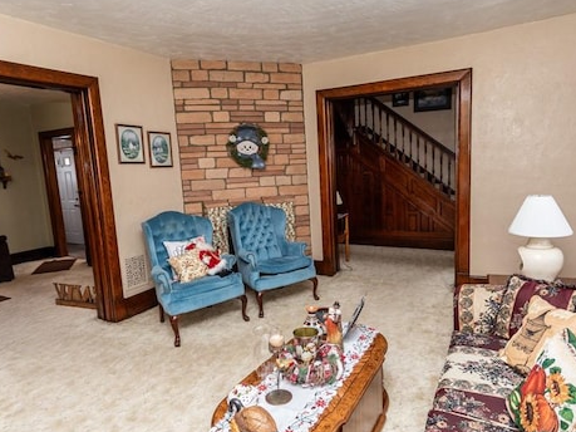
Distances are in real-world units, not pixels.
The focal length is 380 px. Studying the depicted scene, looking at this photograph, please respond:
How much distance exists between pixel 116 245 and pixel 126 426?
77.5 inches

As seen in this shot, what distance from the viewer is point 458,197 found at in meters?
3.93

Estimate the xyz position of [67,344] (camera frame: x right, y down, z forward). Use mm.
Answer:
(-1866, 1093, 3285)

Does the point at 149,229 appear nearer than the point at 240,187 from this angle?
Yes

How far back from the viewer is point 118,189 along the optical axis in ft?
12.5

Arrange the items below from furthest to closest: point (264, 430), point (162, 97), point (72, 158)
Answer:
point (72, 158)
point (162, 97)
point (264, 430)

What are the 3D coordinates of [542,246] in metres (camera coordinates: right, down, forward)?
(1.73, 0.21, 2.50)

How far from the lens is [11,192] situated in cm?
638

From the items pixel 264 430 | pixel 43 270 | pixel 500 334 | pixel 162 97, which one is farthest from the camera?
pixel 43 270

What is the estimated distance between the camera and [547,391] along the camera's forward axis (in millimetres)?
1253

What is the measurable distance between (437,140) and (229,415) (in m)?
6.26

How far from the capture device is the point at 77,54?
345 cm

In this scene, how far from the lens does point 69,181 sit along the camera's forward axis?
23.9 feet

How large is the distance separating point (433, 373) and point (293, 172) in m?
2.97

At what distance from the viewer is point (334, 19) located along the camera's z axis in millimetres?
3186

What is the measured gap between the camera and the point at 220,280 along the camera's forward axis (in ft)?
11.4

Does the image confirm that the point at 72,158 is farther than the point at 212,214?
Yes

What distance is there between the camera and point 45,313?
13.3 feet

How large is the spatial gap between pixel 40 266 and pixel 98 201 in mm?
3347

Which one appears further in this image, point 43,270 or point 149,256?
point 43,270

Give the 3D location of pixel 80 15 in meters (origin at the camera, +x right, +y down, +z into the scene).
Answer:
(-1.57, -1.52, 2.98)

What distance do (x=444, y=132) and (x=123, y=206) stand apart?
5.33 meters

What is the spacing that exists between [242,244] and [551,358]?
3119 millimetres
